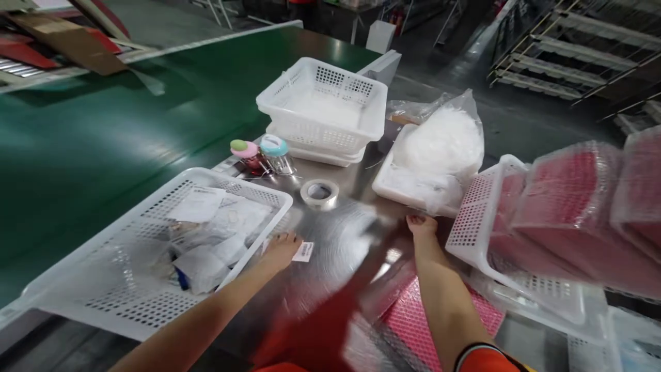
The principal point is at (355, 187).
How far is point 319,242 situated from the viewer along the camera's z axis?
51.5cm

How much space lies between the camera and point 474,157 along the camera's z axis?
47.5 centimetres

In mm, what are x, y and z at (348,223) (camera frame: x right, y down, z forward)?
(-23, 162, 554)

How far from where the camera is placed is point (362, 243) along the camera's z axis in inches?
20.34

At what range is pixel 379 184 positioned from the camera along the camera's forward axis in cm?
47.8

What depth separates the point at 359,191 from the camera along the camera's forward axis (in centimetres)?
74.7

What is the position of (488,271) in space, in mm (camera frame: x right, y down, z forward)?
(223, 185, 274)

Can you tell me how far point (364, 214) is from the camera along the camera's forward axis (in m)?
0.578

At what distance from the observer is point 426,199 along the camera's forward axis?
17.59 inches

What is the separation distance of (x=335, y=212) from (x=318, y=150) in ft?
0.927

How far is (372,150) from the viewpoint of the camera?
2.592ft

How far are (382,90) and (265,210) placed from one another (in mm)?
675

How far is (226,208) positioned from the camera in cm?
50.6

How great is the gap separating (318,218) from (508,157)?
0.586 m

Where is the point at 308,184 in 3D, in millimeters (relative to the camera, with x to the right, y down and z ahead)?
(-153, -11, 547)
